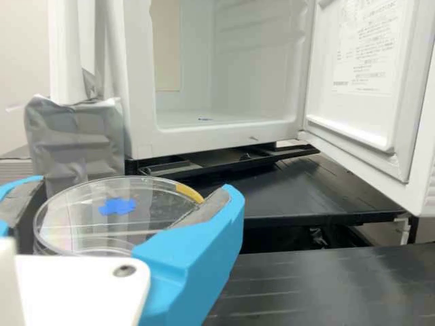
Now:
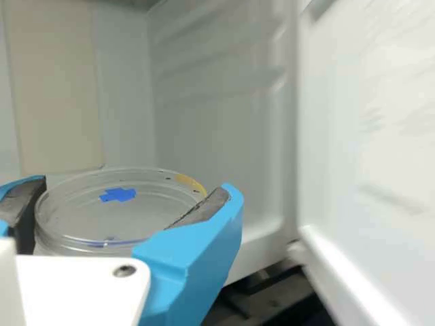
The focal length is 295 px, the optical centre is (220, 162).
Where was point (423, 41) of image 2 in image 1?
[352, 27]
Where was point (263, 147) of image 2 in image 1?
[289, 77]
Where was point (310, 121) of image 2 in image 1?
[316, 60]
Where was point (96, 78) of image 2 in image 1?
[179, 30]
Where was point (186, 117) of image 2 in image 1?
[237, 60]
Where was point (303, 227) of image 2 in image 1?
[308, 116]
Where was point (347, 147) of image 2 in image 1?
[329, 69]
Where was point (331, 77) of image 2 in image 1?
[327, 38]
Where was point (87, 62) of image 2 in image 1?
[174, 19]
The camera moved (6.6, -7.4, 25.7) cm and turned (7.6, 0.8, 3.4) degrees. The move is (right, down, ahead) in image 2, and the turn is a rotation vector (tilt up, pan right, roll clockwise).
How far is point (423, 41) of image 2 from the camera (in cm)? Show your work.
Match in image 1: (352, 27)
Lens distortion: small
Without the rotation = (352, 27) rotated by (-7.6, -0.8, -3.4) degrees = (334, 66)
Disparity in x = 334 - 423 = -89 px
Pixels from centre = 334 - 220 = 114 px
Depth = (focal length * move right - pixels from centre * move ahead) / disparity = (295 * 6.6 - 114 * 25.7) / (-89) = (1947 - 2929.8) / (-89) = -982.8 / (-89) = 11.0 cm
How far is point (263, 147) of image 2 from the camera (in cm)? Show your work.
Match in image 1: (289, 77)
Lens distortion: small
Without the rotation = (289, 77) rotated by (-7.6, -0.8, -3.4) degrees = (279, 115)
Disparity in y = 115 - 147 = -32 px
Pixels from centre = 115 - 162 = -47 px
Depth = (focal length * move down - pixels from centre * move ahead) / disparity = (295 * (-7.4) - (-47) * 25.7) / (-32) = (-2183 - (-1207.9)) / (-32) = -975.1 / (-32) = 30.5 cm
